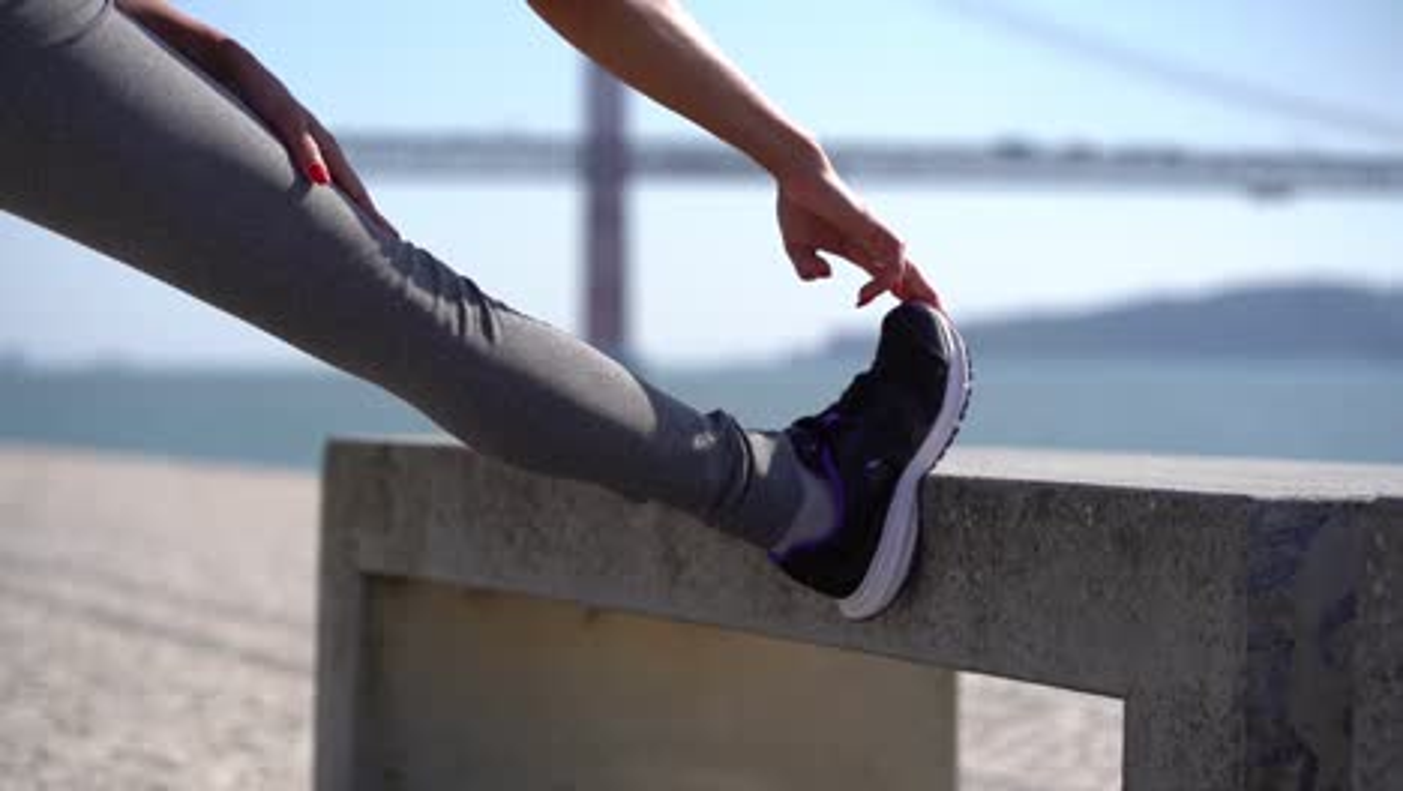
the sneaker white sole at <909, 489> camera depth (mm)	2254
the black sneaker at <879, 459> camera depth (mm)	2262
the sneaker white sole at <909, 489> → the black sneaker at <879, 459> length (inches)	1.3
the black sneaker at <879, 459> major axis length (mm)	251
